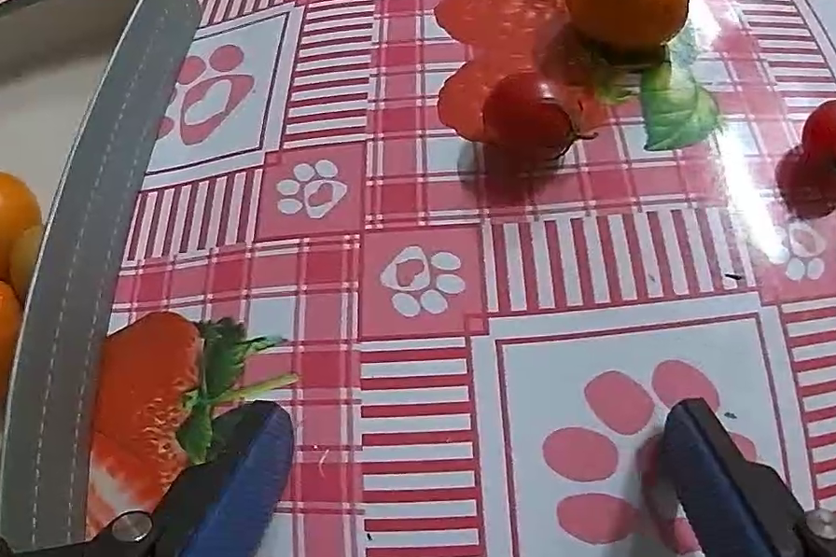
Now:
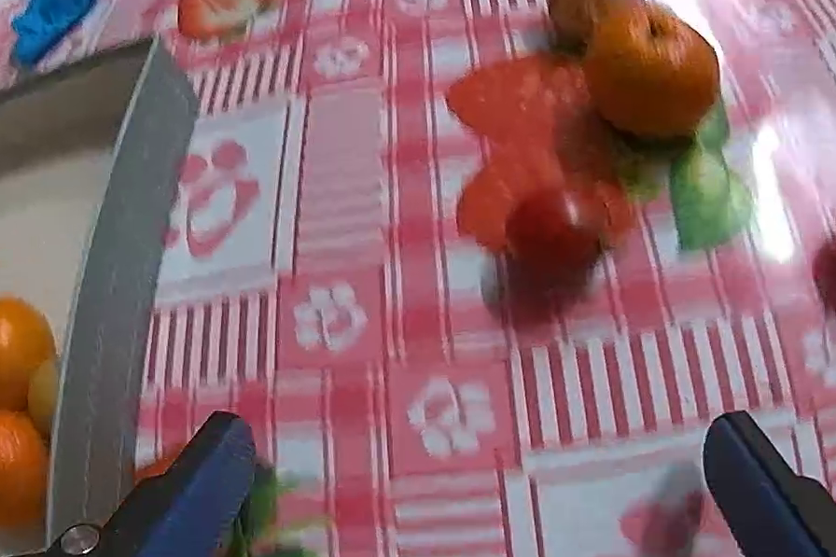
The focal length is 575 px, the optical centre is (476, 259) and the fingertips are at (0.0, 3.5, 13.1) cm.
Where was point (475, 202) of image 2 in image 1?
[456, 98]
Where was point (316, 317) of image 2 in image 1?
[299, 190]
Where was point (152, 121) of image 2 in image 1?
[157, 19]
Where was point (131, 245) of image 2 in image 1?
[126, 125]
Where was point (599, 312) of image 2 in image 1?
[569, 195]
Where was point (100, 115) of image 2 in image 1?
[101, 29]
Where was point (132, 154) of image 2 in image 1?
[135, 47]
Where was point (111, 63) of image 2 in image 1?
out of view
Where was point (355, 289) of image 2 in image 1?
[338, 166]
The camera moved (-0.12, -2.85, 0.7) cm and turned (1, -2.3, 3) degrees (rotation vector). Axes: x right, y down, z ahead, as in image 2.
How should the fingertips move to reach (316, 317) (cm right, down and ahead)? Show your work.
Same point in image 1: (299, 190)
Lens distortion: small
Without the rotation = (299, 190) rotated by (-1, 2.3, -3) degrees = (321, 210)
Shift in y = 210 − 317 = -107 px
Pixels from centre = 210 − 259 = -49 px
Depth = (focal length × move down − pixels from centre × move ahead) / shift = (575 × (-2.85) − (-49) × 0.7) / (-107) = (-1638.75 − (-34.3)) / (-107) = -1604.45 / (-107) = 15.0 cm
Right of the camera ≈ -4.3 cm
Down from the camera ≈ 1.6 cm
Offset = (right, down, depth) − fingertips = (-4.3, 1.6, 15.0) − (0.0, 3.5, 13.1) = (-4.3, -1.9, 1.9) cm
Is that point where the fingertips would close? no
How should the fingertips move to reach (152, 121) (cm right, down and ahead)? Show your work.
Same point in image 1: (157, 19)
Lens distortion: too large to triangulate
Depth ≈ 15.5 cm
Right of the camera ≈ -10.1 cm
Down from the camera ≈ -4.3 cm
Offset = (right, down, depth) − fingertips = (-10.1, -4.3, 15.5) − (0.0, 3.5, 13.1) = (-10.1, -7.8, 2.4) cm
Is that point where the fingertips would close? no
